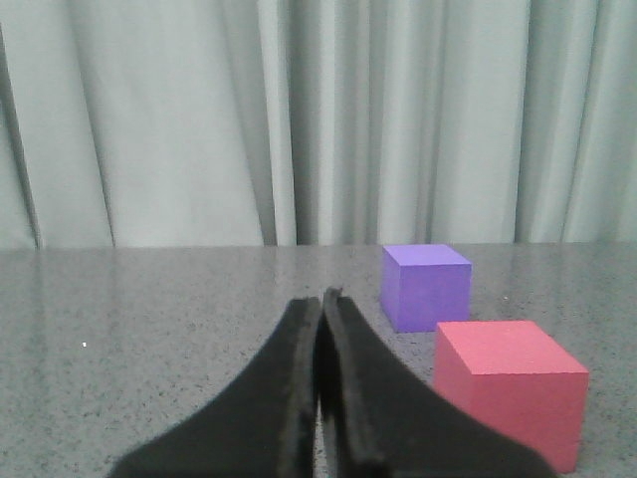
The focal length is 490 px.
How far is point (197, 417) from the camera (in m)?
0.067
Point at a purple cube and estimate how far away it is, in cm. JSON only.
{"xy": [425, 285], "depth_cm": 40.2}
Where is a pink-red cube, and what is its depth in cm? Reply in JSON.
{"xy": [510, 386], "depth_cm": 24.1}
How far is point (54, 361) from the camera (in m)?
0.362
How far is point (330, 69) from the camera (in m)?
0.619
